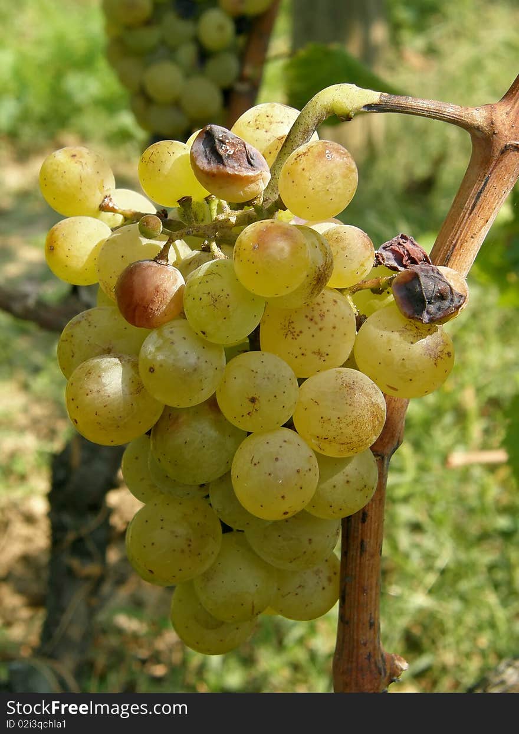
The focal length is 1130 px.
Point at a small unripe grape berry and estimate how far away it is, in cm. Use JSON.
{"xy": [150, 293], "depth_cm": 18.7}
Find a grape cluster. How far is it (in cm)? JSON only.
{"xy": [238, 361], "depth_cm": 19.5}
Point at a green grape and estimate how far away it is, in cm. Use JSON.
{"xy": [403, 354], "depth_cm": 19.1}
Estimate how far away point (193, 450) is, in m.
0.196
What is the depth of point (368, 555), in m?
0.209
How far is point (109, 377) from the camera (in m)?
0.195
